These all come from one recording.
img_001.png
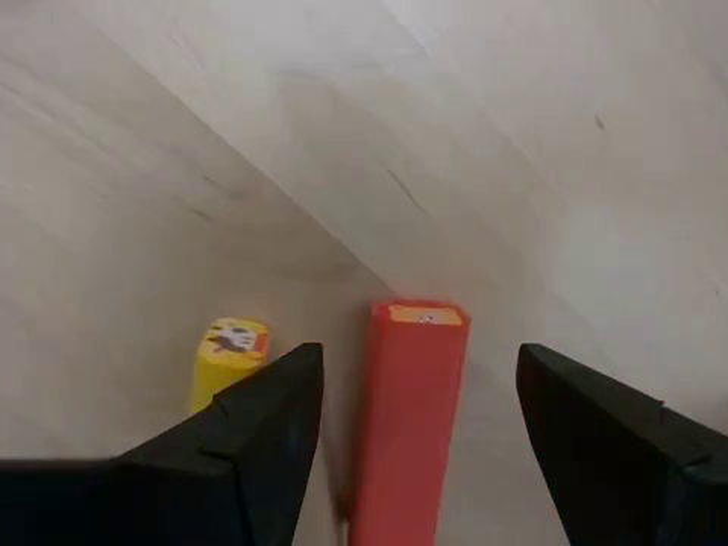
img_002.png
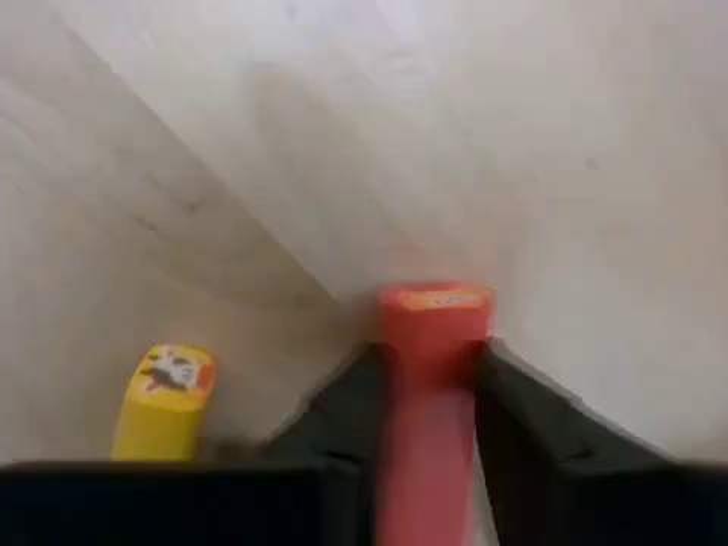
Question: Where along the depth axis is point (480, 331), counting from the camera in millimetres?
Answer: 106

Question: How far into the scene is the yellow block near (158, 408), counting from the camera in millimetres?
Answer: 95

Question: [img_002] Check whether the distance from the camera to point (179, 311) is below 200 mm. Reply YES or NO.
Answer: YES

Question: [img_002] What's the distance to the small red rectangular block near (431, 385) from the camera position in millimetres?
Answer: 107

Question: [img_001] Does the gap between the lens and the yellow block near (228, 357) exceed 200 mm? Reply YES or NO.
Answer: NO

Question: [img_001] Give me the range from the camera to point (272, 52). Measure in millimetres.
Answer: 114

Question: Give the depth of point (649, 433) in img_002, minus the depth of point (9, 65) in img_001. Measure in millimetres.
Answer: 22

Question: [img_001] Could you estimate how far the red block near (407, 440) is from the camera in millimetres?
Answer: 133

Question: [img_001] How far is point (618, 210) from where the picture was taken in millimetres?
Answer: 127

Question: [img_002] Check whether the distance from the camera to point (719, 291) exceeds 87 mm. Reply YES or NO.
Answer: YES

